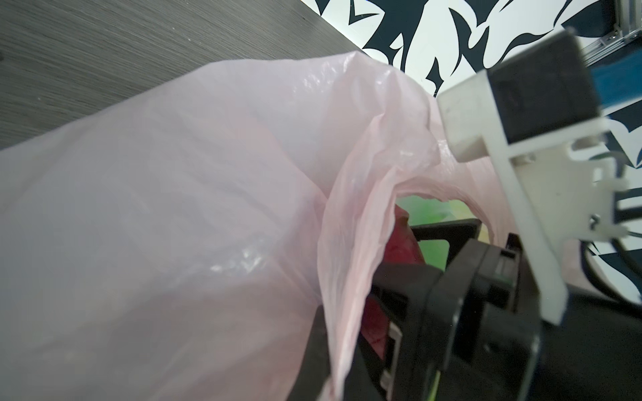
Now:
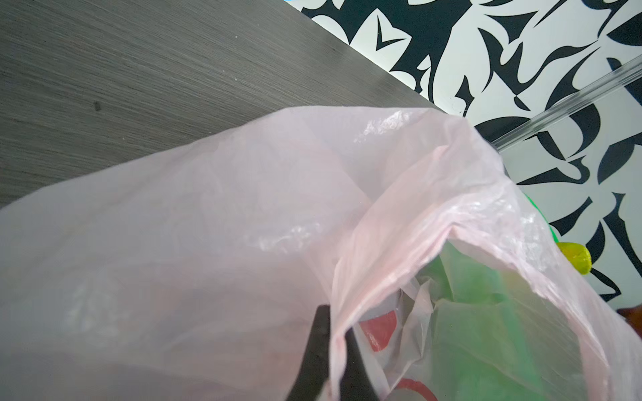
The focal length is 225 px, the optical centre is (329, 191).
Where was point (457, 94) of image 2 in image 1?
[428, 76]
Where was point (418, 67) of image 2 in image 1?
[391, 46]
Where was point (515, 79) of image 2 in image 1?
[481, 63]
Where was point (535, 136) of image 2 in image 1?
hidden
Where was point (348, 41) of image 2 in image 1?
[319, 11]
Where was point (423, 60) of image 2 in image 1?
[396, 39]
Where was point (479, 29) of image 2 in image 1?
[450, 10]
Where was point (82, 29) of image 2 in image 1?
out of view
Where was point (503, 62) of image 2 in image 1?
[470, 46]
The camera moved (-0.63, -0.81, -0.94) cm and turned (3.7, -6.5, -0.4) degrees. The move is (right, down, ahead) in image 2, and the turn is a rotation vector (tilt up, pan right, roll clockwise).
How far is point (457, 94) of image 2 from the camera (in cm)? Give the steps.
In image 1: (428, 76)
Lens distortion: small, but non-square pixels can throw off triangulation
Depth by eye ≈ 63.9 cm
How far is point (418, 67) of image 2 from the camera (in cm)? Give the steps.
In image 1: (391, 46)
Lens distortion: small, but non-square pixels can throw off triangulation
Depth by eye ≈ 56.3 cm
